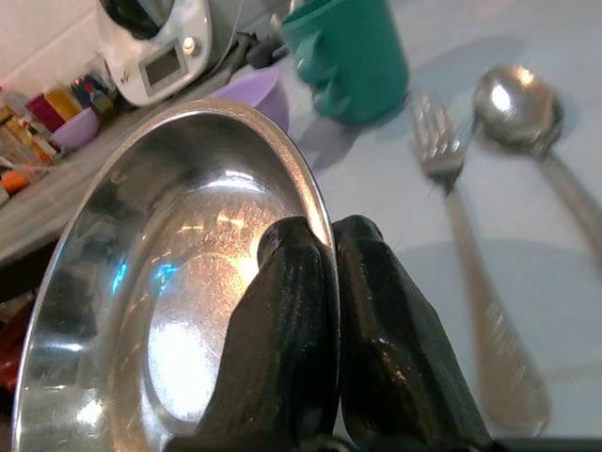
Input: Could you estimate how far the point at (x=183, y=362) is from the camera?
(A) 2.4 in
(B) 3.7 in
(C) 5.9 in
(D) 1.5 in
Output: (C) 5.9 in
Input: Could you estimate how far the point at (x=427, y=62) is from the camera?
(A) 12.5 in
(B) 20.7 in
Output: (A) 12.5 in
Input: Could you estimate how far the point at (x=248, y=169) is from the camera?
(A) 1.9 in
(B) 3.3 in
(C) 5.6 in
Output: (C) 5.6 in
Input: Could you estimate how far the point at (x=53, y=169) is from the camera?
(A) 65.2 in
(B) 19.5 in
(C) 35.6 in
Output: (C) 35.6 in
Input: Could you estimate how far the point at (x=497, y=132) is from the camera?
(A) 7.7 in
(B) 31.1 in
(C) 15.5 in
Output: (A) 7.7 in
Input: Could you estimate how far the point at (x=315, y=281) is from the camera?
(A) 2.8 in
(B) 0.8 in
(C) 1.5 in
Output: (A) 2.8 in
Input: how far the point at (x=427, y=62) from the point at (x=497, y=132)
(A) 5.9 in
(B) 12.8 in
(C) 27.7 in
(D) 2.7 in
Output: (A) 5.9 in
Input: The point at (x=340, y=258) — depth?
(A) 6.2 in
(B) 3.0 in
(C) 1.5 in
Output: (B) 3.0 in
